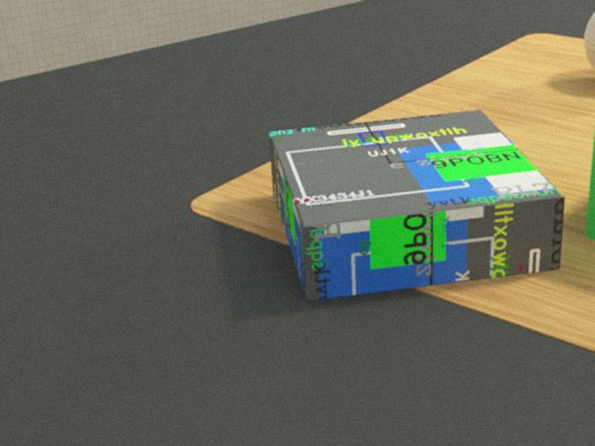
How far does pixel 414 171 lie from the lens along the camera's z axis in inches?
19.89

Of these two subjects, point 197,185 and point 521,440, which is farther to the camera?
point 197,185

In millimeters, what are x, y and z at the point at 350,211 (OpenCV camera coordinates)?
(25, -6, 467)

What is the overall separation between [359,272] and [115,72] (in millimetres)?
429

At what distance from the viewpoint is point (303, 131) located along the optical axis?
1.854ft

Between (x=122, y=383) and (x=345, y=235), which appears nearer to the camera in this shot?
(x=122, y=383)

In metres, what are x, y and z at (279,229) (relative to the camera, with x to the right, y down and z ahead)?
(-0.010, 0.003, 0.546)

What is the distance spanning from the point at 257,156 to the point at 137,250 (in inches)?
5.50

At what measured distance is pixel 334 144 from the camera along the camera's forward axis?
1.787 feet

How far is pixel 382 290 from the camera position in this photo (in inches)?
18.80

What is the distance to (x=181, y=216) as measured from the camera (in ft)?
1.870

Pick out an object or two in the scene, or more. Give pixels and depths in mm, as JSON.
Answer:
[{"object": "box", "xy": [412, 204], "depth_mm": 470}]

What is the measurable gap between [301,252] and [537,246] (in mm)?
116

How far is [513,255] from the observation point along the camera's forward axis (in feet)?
1.576

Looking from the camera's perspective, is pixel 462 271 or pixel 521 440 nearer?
pixel 521 440

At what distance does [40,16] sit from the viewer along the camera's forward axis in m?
2.890

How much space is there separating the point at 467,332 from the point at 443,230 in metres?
0.052

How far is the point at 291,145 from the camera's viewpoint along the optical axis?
1.794 ft
